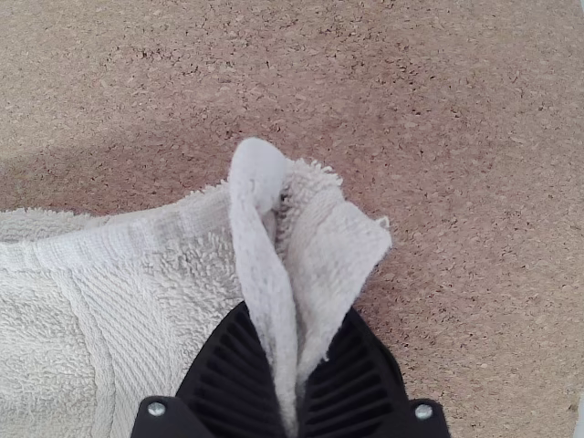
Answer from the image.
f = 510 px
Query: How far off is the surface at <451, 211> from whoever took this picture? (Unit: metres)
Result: About 0.122m from the camera.
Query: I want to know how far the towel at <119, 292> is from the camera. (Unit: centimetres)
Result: 12.5cm or so.
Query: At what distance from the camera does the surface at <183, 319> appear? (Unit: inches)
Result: I'd say 4.9in.
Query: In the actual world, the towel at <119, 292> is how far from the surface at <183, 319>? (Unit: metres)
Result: approx 0.019m
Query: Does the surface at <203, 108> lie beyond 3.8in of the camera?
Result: yep
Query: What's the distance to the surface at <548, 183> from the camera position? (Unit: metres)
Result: Maybe 0.119m.
